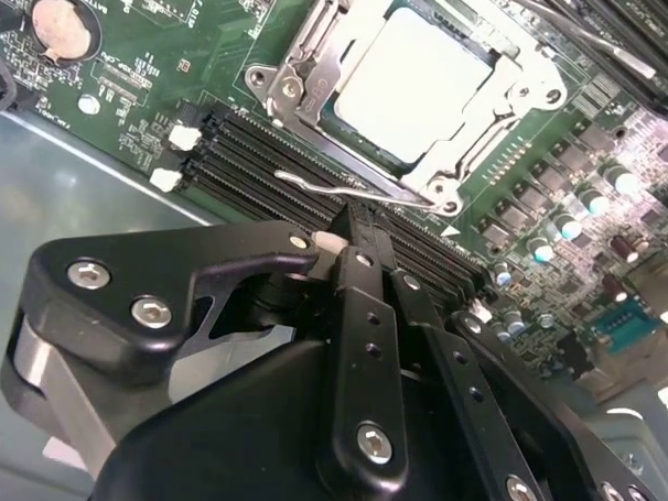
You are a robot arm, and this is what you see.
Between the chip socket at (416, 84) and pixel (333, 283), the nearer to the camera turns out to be pixel (333, 283).
